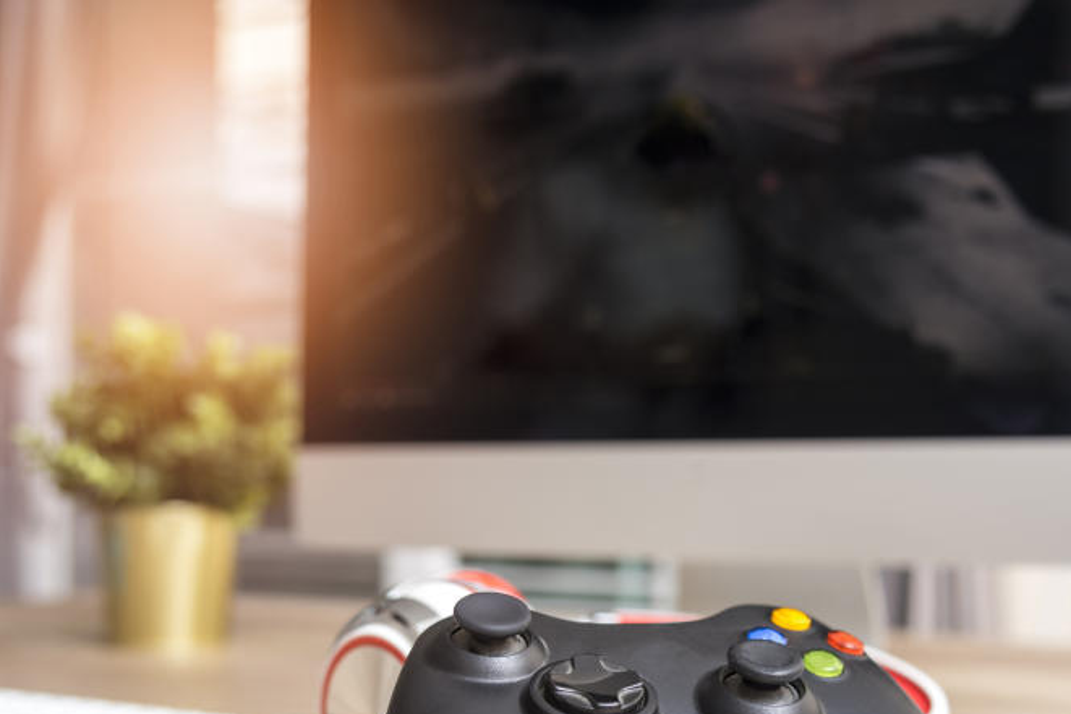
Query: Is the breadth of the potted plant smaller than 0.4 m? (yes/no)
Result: Yes
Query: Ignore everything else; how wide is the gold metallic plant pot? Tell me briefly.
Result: I'd put it at 0.089 m.
